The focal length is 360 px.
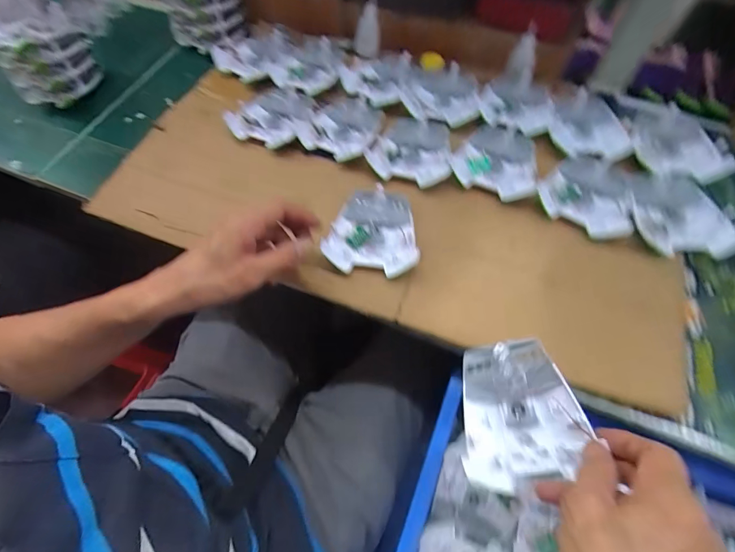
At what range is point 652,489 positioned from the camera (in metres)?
0.20

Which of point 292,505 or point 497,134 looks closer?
point 292,505

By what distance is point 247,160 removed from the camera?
0.48m

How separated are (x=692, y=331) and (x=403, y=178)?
1.110ft

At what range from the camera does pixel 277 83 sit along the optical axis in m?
0.51

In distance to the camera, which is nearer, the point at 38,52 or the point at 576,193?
the point at 576,193

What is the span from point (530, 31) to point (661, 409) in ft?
1.57

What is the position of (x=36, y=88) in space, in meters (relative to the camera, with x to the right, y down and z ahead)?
(-0.465, -0.263, 0.508)

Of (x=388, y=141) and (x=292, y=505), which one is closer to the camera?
(x=292, y=505)

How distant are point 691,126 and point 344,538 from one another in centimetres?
65.0

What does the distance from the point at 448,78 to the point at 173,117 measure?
0.39 meters

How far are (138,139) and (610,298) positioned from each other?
24.45 inches

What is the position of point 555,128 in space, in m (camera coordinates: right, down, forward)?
(0.241, -0.189, 0.464)

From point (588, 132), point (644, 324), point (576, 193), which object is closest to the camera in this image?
point (644, 324)

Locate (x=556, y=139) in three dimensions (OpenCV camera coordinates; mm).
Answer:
(234, -169, 449)

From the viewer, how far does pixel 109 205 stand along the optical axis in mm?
443

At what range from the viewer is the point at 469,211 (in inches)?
16.82

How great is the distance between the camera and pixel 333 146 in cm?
46.1

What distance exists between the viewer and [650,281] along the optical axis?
1.243 ft

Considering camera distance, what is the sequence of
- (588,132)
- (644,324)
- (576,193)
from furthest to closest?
1. (588,132)
2. (576,193)
3. (644,324)

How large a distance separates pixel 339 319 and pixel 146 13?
0.62 metres

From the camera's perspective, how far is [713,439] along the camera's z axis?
324 mm

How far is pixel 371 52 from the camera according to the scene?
0.53 metres
